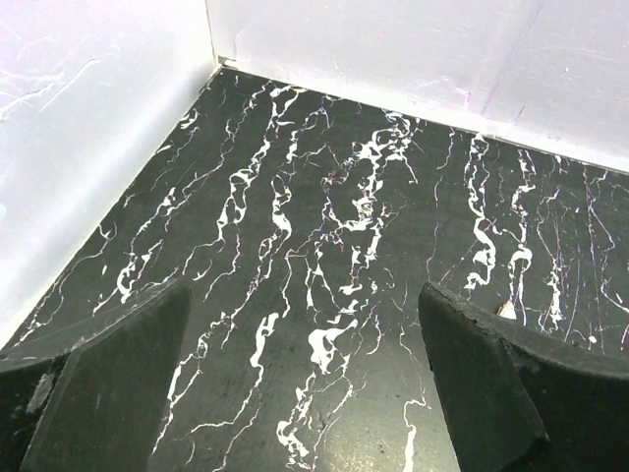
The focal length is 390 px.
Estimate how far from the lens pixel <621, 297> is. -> 389 millimetres
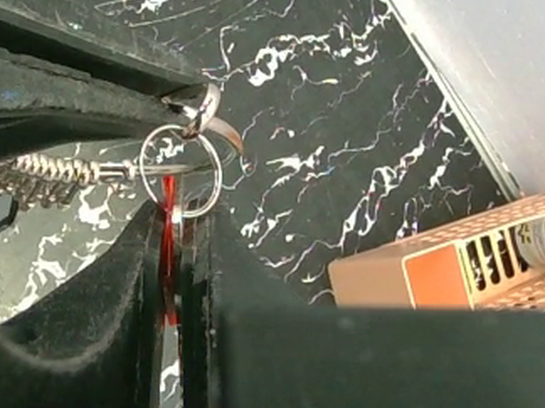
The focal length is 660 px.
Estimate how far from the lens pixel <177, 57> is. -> 142 millimetres
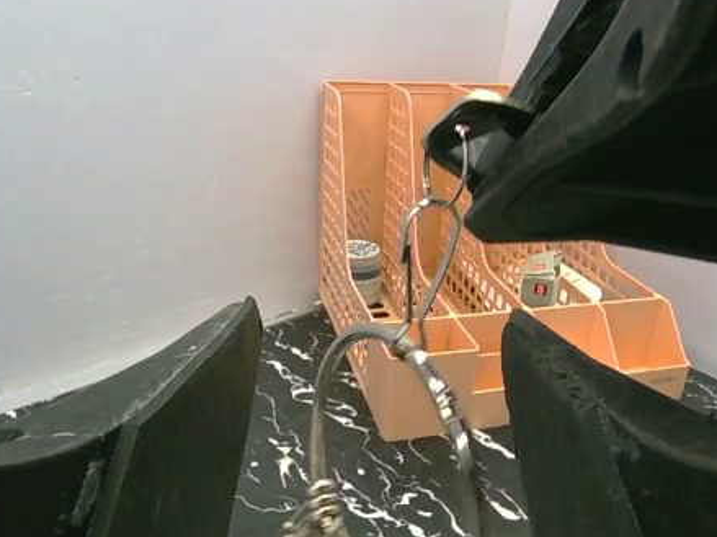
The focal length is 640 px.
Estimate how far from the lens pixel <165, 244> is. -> 687 millimetres
